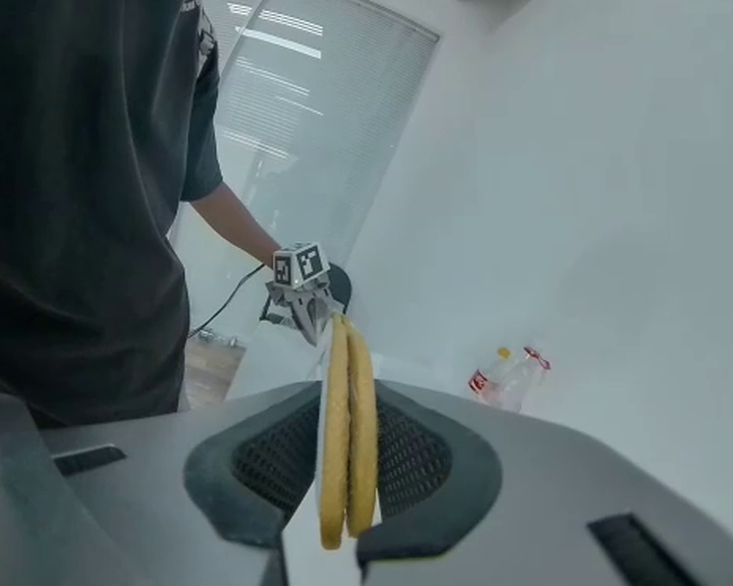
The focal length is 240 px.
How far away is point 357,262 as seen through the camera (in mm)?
1553

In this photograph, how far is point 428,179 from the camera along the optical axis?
1.124m

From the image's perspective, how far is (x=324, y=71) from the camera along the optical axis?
41.02 inches

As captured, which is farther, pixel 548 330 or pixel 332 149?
pixel 332 149

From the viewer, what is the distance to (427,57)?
1052mm

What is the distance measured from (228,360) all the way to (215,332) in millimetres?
242

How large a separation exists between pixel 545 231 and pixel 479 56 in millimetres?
1202

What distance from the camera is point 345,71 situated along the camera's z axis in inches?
41.50

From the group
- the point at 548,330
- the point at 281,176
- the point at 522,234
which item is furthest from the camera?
the point at 281,176

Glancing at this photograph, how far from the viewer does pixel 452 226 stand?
36.02 inches

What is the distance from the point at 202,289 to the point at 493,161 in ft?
6.134

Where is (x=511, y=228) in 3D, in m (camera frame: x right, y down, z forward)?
(0.440, -0.186, 0.649)

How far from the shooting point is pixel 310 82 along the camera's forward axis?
41.83 inches

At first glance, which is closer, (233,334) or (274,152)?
(274,152)

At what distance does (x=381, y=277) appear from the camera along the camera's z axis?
52.63 inches

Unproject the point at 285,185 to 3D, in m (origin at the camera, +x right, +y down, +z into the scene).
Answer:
(-0.494, -0.649, 1.307)

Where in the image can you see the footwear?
(345, 424)

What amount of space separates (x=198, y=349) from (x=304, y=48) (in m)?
2.207
